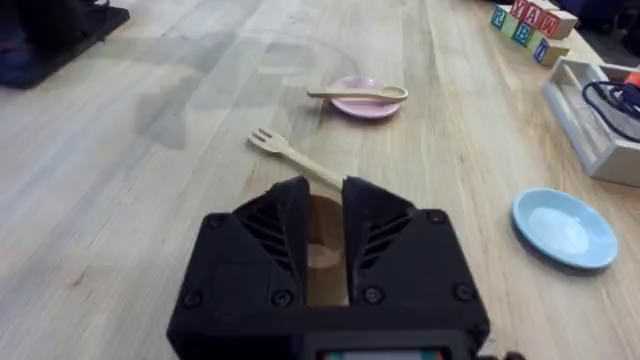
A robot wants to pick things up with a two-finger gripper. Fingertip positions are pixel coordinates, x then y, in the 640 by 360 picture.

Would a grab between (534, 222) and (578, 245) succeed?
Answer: No

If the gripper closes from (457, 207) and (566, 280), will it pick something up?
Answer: No

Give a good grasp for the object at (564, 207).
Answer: [[507, 197], [615, 269]]

